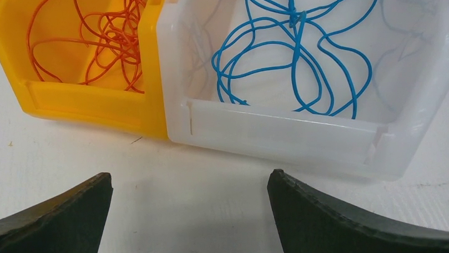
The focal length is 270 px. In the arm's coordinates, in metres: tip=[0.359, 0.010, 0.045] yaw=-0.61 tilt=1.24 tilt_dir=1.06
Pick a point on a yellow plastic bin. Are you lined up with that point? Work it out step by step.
Yellow plastic bin: pixel (99, 104)
Going straight down, the gripper lands at: (204, 187)
Offset right in the image ≈ -0.054 m
Offset up in the image ≈ 0.046 m
Image right, in the arm's axes = (cos(yaw), sin(yaw)) = (cos(-0.61), sin(-0.61)) = (0.820, -0.573)
Image up, in the arm's axes = (-sin(yaw), cos(yaw)) = (0.573, 0.820)
Move = offset right × image right + offset up × image up = -0.054 × (0.820, -0.573) + 0.046 × (0.573, 0.820) = (-0.018, 0.069) m
Goal = tip + move = (0.359, 0.010) + (-0.018, 0.069) = (0.341, 0.079) m
Distance to move = √((-0.018)² + 0.069²) = 0.071 m
Lined up (within 0.02 m)? 0.071 ≥ 0.02, so no
